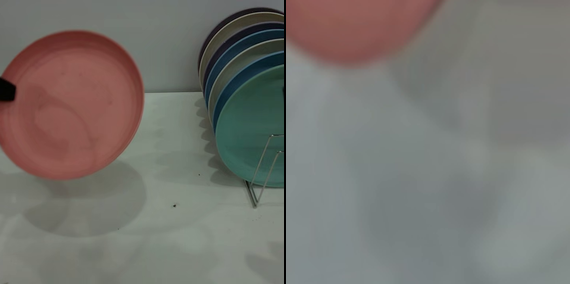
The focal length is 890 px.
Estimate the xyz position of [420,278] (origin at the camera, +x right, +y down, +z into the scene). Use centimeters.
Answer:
(-0.4, 6.7, 43.8)

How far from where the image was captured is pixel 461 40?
46.6cm

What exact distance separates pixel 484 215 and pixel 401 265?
0.168 ft

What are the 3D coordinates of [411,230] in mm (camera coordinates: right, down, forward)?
(-8, 45, 449)

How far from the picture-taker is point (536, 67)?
1.431 ft

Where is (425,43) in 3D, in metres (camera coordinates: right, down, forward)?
(-0.002, -0.053, 0.480)

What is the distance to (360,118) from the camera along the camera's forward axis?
0.490m

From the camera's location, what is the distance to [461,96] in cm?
45.6

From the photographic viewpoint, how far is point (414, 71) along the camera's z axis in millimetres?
478

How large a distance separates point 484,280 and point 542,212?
0.042 metres

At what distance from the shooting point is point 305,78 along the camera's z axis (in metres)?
0.523

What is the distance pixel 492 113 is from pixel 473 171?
0.099 ft

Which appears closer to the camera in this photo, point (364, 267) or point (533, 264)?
point (533, 264)

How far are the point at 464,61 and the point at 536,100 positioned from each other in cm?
5.0

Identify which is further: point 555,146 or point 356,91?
point 356,91

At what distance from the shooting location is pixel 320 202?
0.489 m

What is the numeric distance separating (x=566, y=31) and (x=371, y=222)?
0.139 metres

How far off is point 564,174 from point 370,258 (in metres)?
0.113

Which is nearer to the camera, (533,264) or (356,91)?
(533,264)

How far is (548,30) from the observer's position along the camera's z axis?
1.438ft

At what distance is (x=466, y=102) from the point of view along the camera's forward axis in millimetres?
454
